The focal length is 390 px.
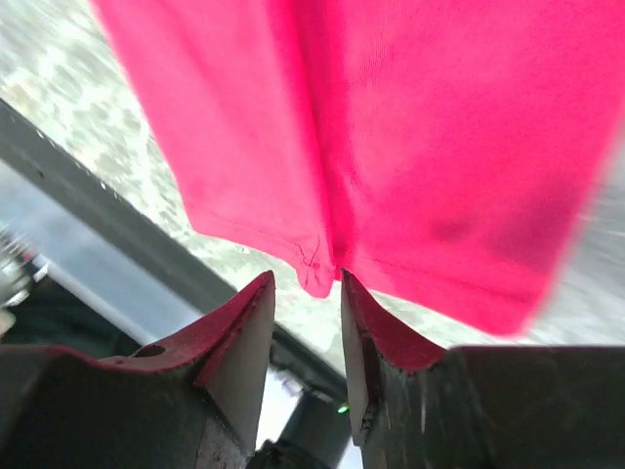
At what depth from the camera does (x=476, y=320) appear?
0.591 feet

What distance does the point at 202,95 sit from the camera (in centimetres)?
17.7

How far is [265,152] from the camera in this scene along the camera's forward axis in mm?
184

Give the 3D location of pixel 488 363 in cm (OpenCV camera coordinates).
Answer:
(1.4, 1.1, 3.3)

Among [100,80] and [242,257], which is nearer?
[100,80]

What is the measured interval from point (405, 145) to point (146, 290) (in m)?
0.43

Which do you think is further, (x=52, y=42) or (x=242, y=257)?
(x=242, y=257)

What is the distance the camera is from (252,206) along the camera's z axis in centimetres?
21.9

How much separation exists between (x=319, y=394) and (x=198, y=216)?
21.5cm

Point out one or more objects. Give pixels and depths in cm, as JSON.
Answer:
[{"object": "shirt", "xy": [439, 117], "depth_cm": 13.2}]

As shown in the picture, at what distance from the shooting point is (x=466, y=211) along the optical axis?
6.04 inches

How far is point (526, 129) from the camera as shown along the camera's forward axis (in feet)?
0.40

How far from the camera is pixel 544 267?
15.5 cm

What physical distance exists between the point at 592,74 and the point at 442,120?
0.141ft

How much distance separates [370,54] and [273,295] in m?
0.09

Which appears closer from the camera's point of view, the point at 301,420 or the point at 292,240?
the point at 292,240

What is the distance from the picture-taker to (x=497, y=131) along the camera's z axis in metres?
0.12

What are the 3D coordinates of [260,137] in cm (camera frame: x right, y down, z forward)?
(-2.8, -4.4, 17.8)
